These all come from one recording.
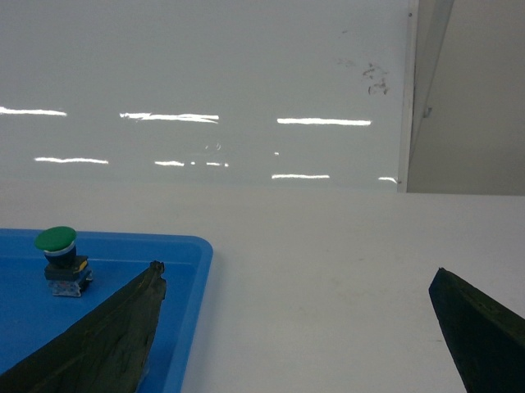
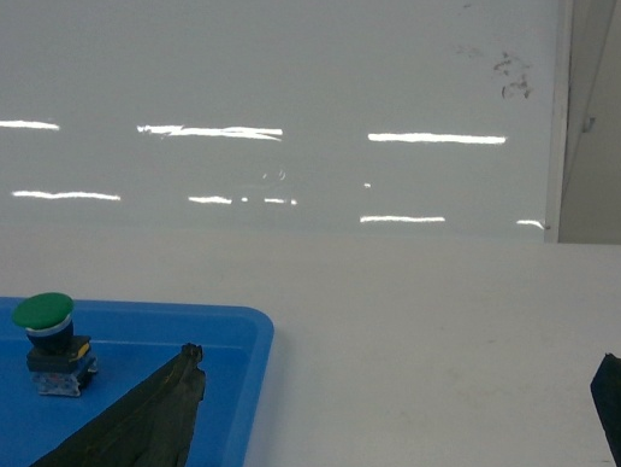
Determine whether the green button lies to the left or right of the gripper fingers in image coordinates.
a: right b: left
b
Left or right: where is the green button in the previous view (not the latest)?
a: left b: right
a
